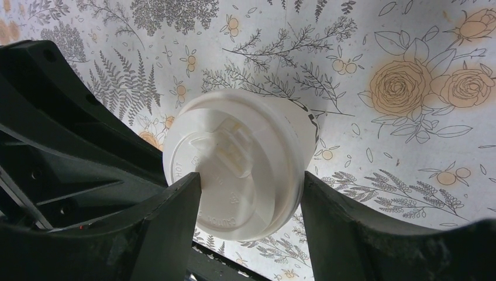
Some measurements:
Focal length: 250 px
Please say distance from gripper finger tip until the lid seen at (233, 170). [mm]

21 millimetres

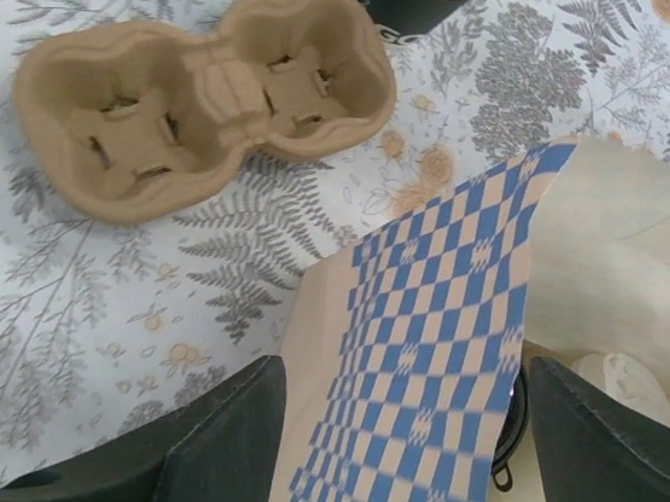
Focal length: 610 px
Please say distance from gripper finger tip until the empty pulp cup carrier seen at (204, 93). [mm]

269 millimetres

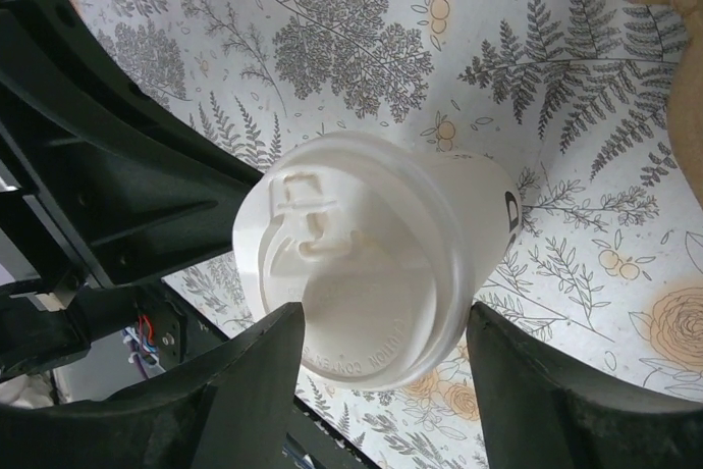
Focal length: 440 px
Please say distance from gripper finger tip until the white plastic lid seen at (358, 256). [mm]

22 millimetres

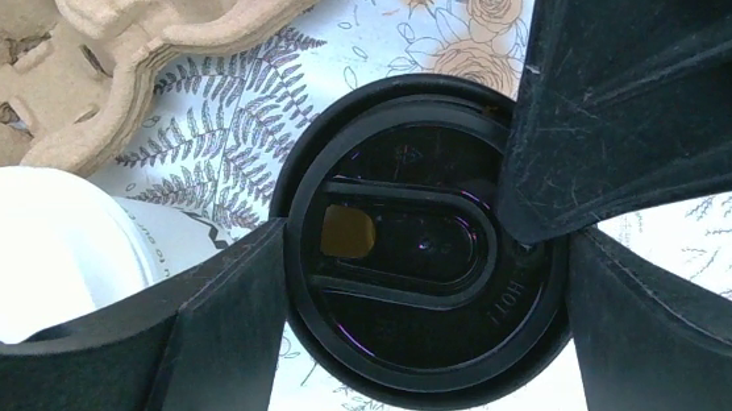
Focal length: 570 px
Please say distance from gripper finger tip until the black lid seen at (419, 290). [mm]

19 millimetres

